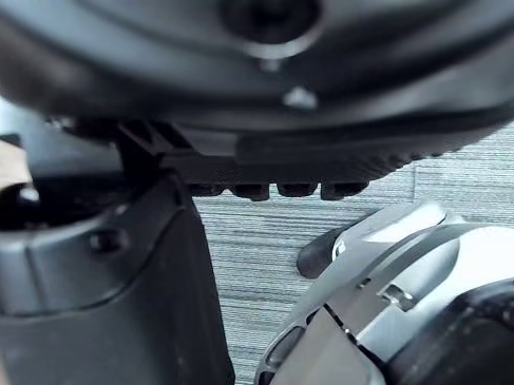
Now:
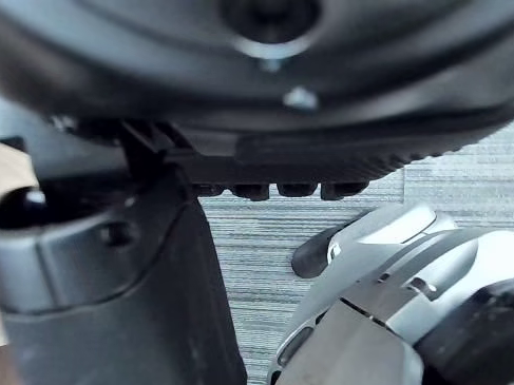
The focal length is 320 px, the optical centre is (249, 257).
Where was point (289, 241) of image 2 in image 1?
[295, 239]
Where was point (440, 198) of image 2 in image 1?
[450, 202]
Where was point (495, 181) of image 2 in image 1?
[506, 188]
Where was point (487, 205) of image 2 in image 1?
[497, 211]
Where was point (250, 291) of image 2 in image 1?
[253, 290]
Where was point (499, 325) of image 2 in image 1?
on the gripper
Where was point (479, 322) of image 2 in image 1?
on the gripper
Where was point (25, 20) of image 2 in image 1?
on the gripper
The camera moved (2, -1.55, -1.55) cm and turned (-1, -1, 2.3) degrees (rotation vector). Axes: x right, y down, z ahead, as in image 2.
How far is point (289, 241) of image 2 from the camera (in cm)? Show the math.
In image 1: (295, 239)
Lens distortion: small
Corrected for the turn = (295, 239) rotated by (1, 1, -2.3) degrees = (300, 231)
Shift in x = 300 − 289 = 11 px
Pixels from centre = 300 − 249 = 51 px
Depth = (focal length × move right − pixels from centre × move ahead) / shift = (320 × 2 − 51 × (-1.55)) / 11 = (640 − (-79.05)) / 11 = 719.05 / 11 = 65.4 cm
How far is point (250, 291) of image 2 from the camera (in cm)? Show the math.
In image 1: (253, 290)
Lens distortion: small
Corrected for the turn = (253, 290) rotated by (1, 1, -2.3) degrees = (260, 284)
Shift in x = 260 − 250 = 10 px
Pixels from centre = 260 − 249 = 11 px
Depth = (focal length × move right − pixels from centre × move ahead) / shift = (320 × 2 − 11 × (-1.55)) / 10 = (640 − (-17.05)) / 10 = 657.05 / 10 = 65.7 cm
